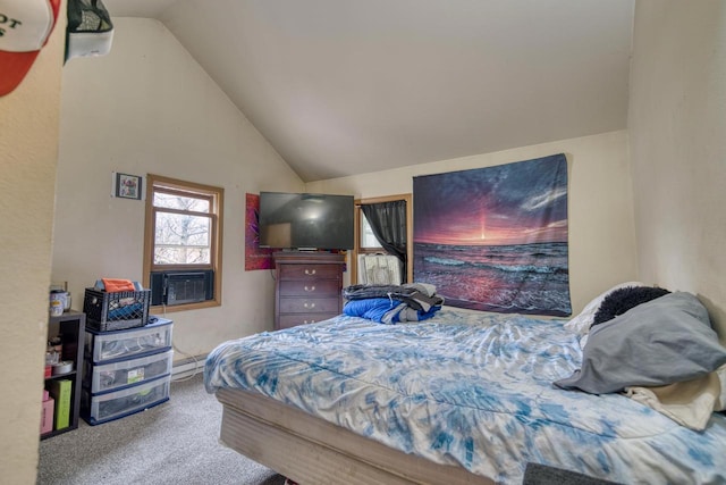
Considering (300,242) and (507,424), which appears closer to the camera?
(507,424)

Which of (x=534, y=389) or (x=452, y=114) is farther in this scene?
(x=452, y=114)

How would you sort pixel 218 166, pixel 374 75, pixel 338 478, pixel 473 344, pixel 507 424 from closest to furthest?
pixel 507 424 → pixel 338 478 → pixel 473 344 → pixel 374 75 → pixel 218 166

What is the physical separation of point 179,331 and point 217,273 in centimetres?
67

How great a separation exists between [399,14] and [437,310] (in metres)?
2.29

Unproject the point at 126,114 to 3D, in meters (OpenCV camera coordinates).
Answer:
(-2.09, -1.13, 2.72)

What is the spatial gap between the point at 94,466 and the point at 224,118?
10.6 ft

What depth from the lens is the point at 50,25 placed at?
451 millimetres

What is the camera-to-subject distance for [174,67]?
10.1ft

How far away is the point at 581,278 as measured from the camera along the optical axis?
8.87ft

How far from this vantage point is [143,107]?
2840 millimetres

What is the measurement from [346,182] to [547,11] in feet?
9.03

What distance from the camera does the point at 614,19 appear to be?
6.49ft

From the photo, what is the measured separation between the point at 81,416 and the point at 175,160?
2.22 meters

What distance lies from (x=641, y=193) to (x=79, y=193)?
420 centimetres

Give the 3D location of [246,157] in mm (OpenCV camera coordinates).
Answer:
(-1413, -1034, 3748)

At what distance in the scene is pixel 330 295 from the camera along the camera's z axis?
145 inches

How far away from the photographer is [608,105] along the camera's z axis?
2.47 metres

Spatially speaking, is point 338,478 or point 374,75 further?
point 374,75

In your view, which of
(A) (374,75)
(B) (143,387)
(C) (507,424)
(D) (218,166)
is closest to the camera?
(C) (507,424)

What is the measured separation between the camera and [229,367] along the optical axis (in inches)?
59.7

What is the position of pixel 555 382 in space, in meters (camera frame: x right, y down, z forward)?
(0.70, 0.51, 1.12)

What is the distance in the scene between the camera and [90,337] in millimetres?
2223
